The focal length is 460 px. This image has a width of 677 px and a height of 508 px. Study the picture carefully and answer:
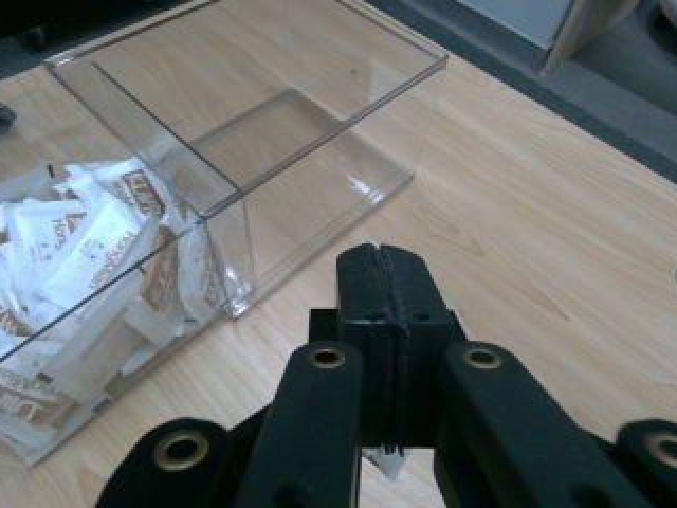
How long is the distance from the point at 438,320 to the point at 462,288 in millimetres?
254

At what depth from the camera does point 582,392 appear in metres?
0.289

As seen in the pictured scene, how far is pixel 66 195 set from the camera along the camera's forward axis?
0.290 m

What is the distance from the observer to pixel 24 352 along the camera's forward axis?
202 millimetres

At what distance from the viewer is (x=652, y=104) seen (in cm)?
144.3

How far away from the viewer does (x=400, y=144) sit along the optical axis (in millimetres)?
318

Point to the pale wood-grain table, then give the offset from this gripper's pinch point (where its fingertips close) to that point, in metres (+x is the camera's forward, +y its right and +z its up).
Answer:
(544,231), offset (0.246, 0.152, 0.024)

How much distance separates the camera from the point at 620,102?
143.8 cm

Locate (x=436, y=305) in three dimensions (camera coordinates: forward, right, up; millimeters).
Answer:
(86, 18, -10)

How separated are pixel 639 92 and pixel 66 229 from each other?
173.2 cm

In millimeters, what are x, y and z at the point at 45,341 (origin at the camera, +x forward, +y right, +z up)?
(206, -133, -40)

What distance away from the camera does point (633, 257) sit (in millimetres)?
349

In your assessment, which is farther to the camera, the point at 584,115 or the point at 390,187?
the point at 584,115

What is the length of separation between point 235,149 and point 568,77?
1.470m

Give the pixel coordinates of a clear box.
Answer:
[333, 117]

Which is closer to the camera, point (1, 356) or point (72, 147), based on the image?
point (1, 356)

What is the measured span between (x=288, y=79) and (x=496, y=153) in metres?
0.199

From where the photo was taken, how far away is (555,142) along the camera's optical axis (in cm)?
41.7

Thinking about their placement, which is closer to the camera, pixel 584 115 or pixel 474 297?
pixel 474 297
